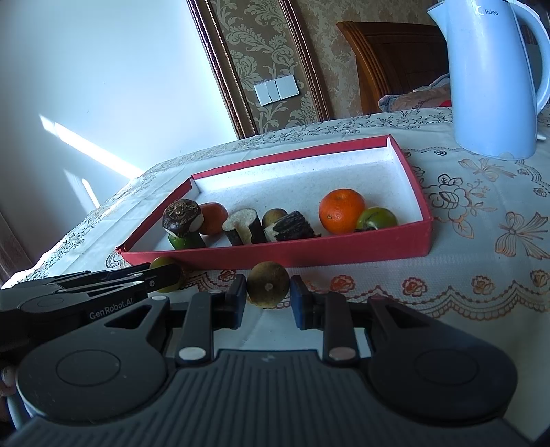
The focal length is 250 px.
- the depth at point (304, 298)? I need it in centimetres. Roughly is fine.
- about 10 cm
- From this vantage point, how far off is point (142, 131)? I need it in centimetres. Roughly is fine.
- about 90 cm
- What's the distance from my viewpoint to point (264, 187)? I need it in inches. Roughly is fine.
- about 14 in
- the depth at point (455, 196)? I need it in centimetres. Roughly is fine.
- about 20 cm
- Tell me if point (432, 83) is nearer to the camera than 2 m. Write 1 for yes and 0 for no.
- 1
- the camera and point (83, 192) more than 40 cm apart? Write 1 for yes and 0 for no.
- 1
